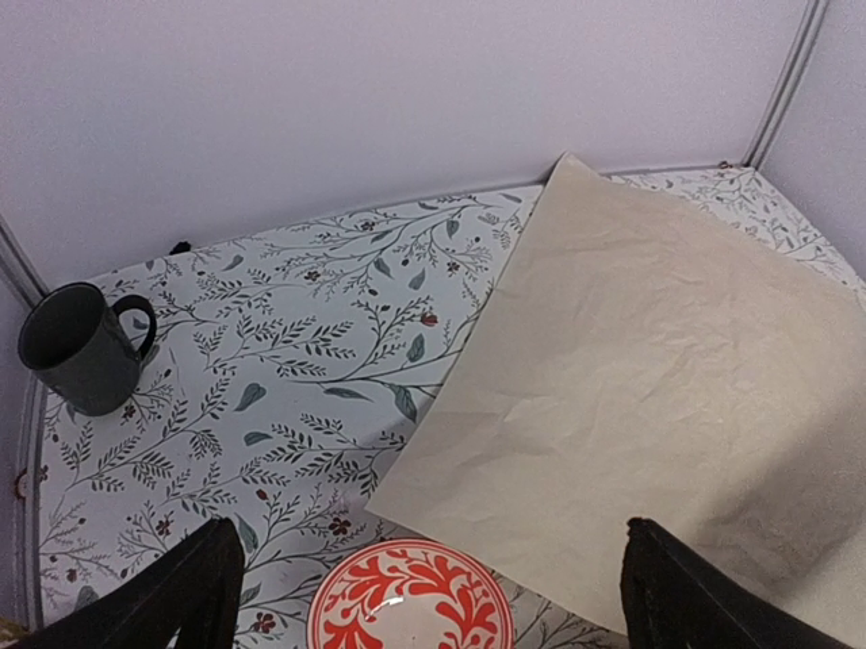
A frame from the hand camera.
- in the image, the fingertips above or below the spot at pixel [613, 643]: above
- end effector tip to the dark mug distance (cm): 33
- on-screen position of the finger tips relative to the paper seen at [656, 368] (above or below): below
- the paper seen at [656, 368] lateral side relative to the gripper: right
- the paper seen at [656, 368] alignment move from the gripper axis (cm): 21 to the right, 13 down
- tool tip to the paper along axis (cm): 28
